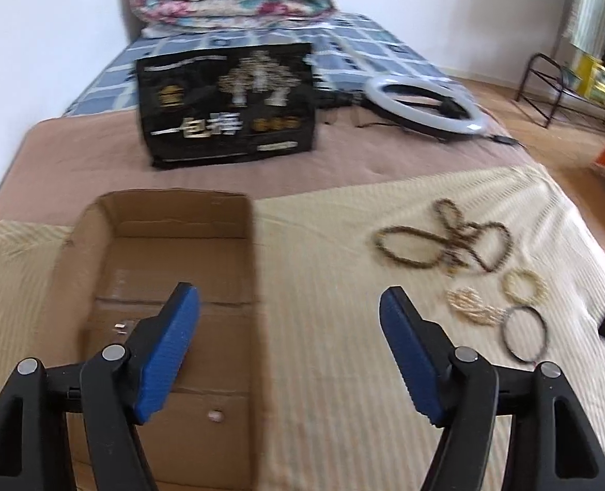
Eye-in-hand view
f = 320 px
how far is it the open cardboard box near (171, 273) to the bead near (215, 416)
a. 14.0 cm
b. 25.4 cm
a
What's the front-to-back distance from the bead near (215, 416) to the open cardboard box near (171, 273), relative to the camera?
a. 15.8 cm
b. 7.2 cm
b
In this picture, how far from the camera is the spot at pixel (435, 269)?
a. 10.0 cm
b. 57.5 cm
c. 32.1 cm
d. 17.9 cm
c
Compute the norm of the vector from the spot at pixel (240, 191) to the spot at pixel (486, 154).
a. 28.3 cm
b. 42.4 cm
c. 63.5 cm
b
Which is the far one, the spot at pixel (183, 335) or the spot at pixel (247, 470)?
a. the spot at pixel (183, 335)
b. the spot at pixel (247, 470)
b
Relative to the spot at pixel (240, 191), how far back does the spot at pixel (364, 13) sit?
a. 155.3 cm
b. 91.9 cm
b
nearer the camera? the spot at pixel (486, 154) or the spot at pixel (502, 301)
a. the spot at pixel (486, 154)
b. the spot at pixel (502, 301)
b
